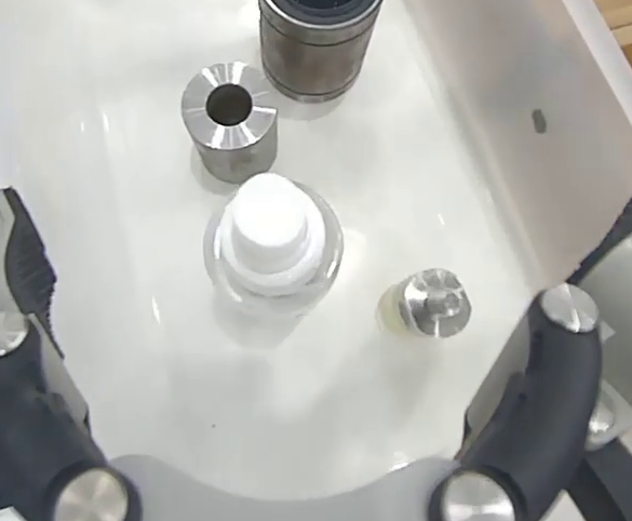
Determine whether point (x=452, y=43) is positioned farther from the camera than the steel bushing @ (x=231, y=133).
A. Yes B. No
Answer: A. Yes
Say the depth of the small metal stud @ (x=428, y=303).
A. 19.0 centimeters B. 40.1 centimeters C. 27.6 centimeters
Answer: A. 19.0 centimeters
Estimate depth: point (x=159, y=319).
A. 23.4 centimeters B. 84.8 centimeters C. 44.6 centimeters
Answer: A. 23.4 centimeters
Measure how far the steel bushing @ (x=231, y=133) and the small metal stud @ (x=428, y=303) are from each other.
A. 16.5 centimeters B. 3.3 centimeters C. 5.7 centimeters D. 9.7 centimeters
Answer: D. 9.7 centimeters
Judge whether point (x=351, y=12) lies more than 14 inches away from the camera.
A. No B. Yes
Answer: A. No
